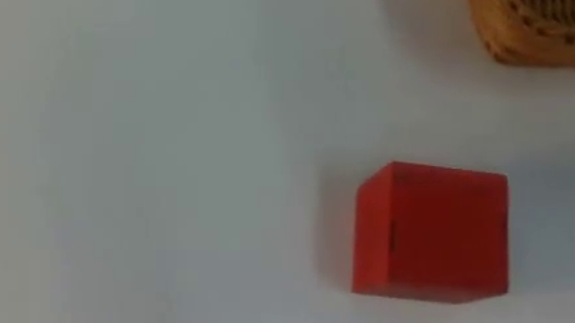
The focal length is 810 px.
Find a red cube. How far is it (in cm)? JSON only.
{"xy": [431, 231], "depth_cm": 31.4}
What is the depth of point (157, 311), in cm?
33.9
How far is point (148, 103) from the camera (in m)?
0.360
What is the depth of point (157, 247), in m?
0.345
